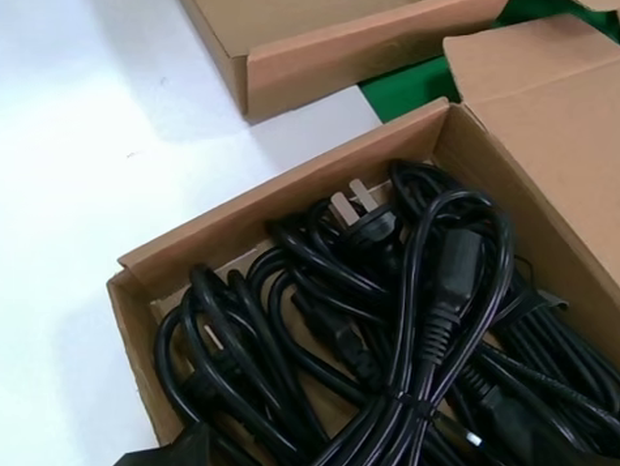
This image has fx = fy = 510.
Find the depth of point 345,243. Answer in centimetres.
Looks like 24.2 centimetres.
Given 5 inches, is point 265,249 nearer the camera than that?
No.
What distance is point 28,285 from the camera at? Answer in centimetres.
The depth is 27.2 centimetres.
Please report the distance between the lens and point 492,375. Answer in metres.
Somewhere near 0.227 metres.
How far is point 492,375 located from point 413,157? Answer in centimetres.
It comes to 12.3 centimetres.
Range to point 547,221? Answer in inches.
Roughly 9.3 inches.
